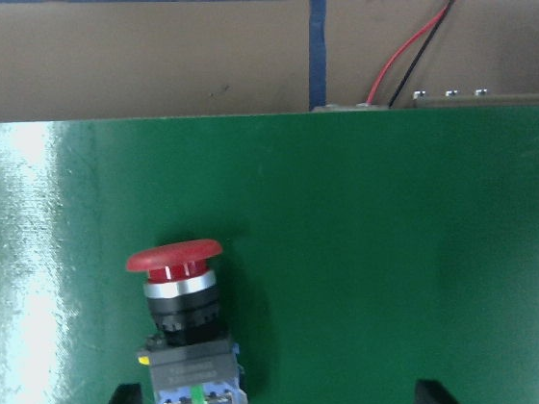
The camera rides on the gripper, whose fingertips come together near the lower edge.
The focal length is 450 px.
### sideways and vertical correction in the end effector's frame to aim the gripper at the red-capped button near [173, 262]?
Left 3.9 centimeters, up 4.5 centimeters

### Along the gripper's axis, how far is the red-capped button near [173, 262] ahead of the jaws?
Around 2.1 centimeters

